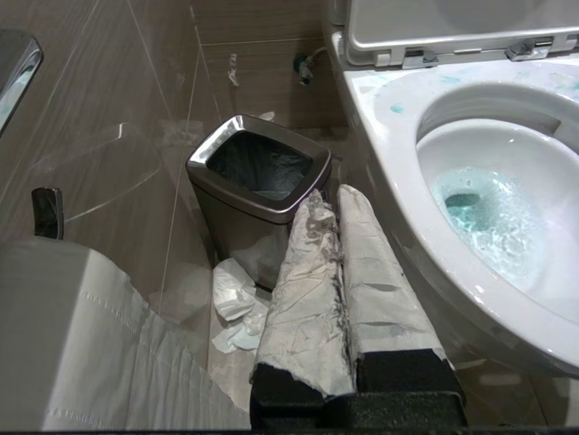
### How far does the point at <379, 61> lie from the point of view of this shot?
60.3 cm

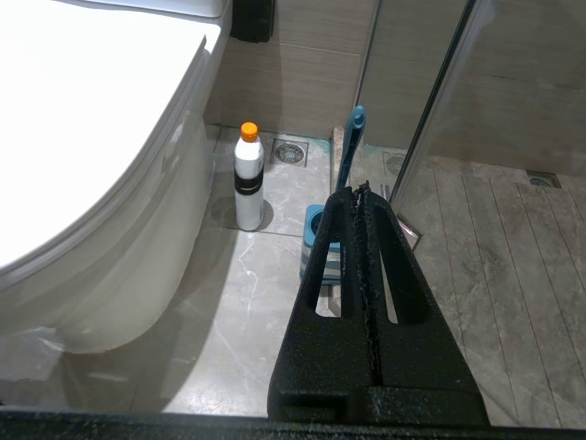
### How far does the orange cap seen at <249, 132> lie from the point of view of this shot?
77.0 cm

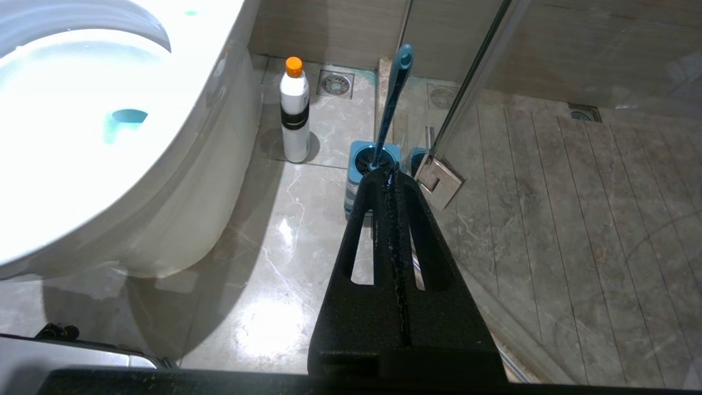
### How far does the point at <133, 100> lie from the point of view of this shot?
61.9 cm

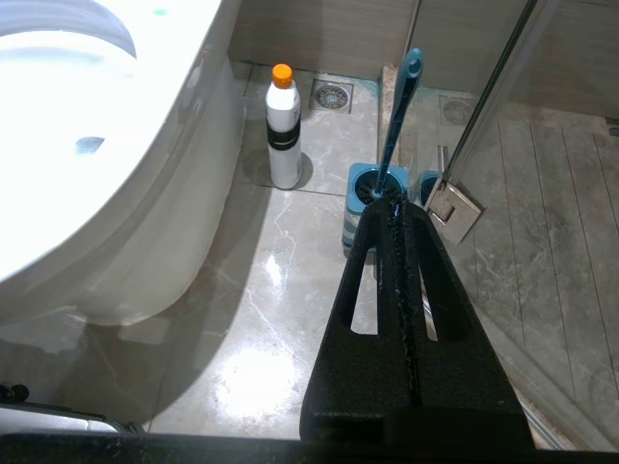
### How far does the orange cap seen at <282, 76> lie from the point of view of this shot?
68.6 cm

